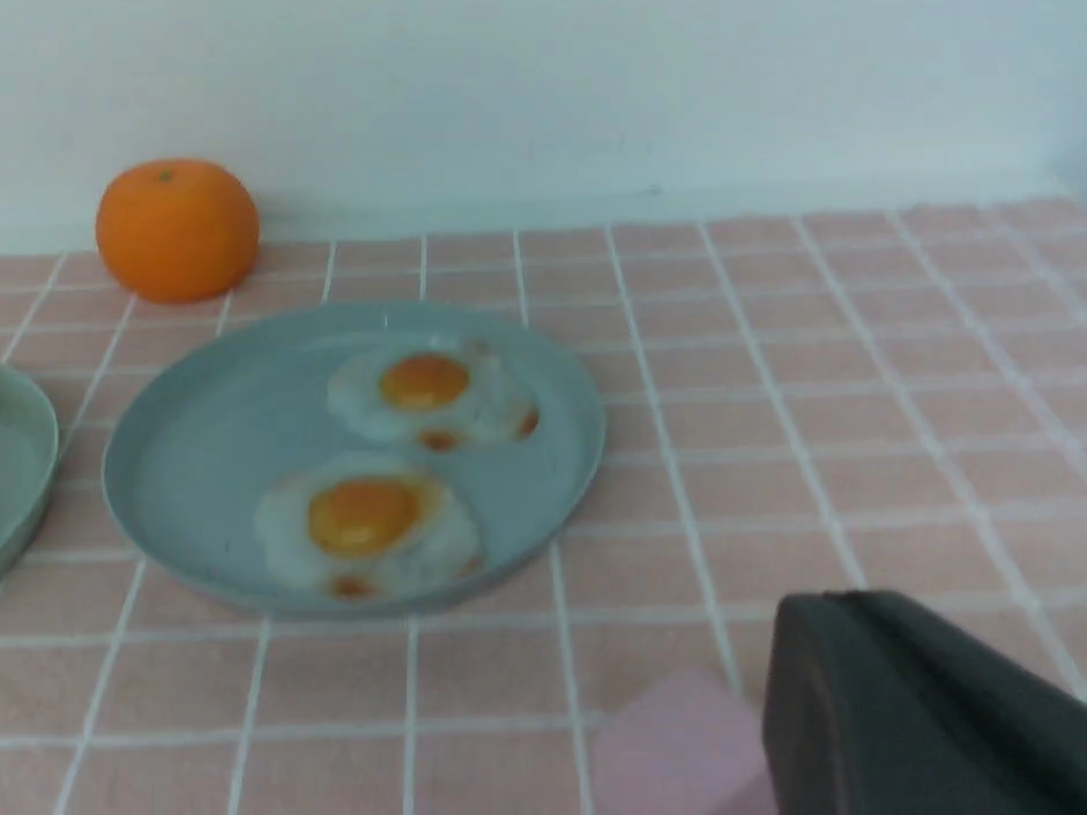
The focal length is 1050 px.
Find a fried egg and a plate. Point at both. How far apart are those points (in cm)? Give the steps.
Fried egg: pixel (363, 524), depth ~ 35.7 cm
Plate: pixel (229, 424), depth ~ 42.3 cm
Offset in the image plane ~ 6.7 cm
Depth offset = 42.3 - 35.7 = 6.6 cm
Distance = sqrt(offset in the image plane**2 + depth offset**2) = sqrt(6.7**2 + 6.6**2) = 9.4 cm
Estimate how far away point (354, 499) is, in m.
0.369
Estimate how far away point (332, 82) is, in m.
0.517
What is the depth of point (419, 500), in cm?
37.0
